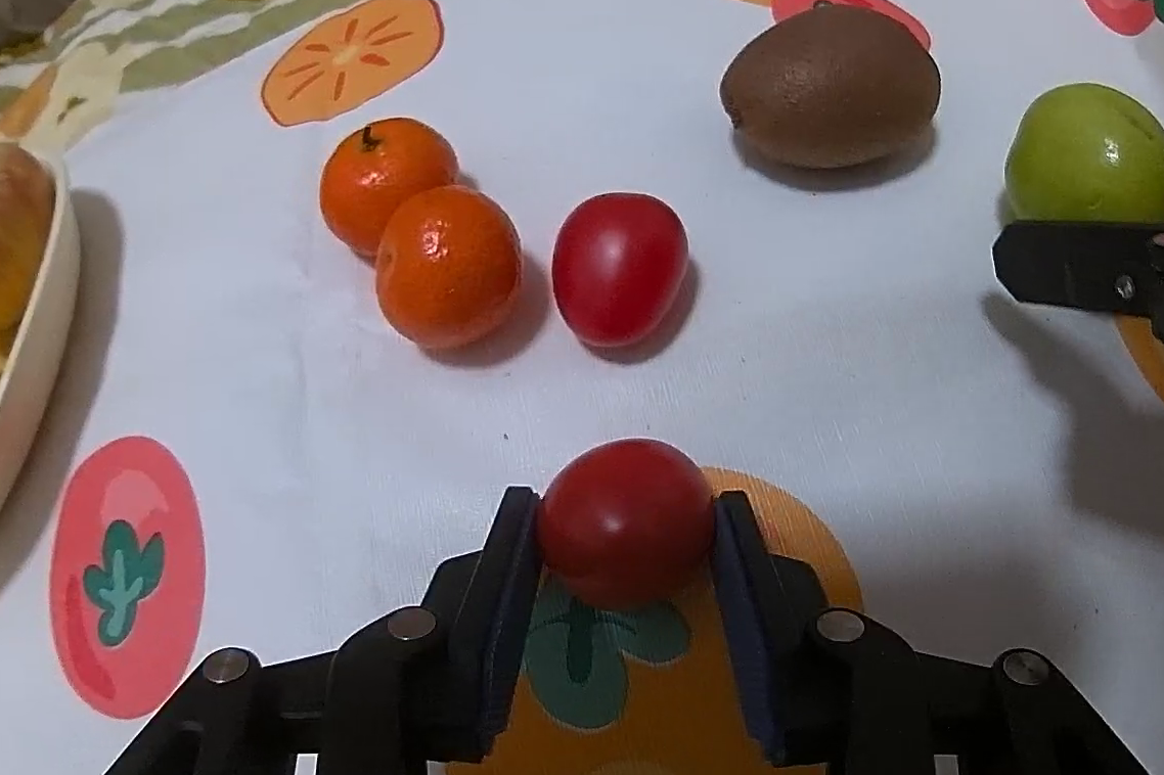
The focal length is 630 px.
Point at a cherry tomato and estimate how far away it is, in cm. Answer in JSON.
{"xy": [622, 526], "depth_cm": 10.3}
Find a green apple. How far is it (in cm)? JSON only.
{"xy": [1088, 152], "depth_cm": 11.6}
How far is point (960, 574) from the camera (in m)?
0.12
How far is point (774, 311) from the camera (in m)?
0.15
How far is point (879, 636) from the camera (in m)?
0.07
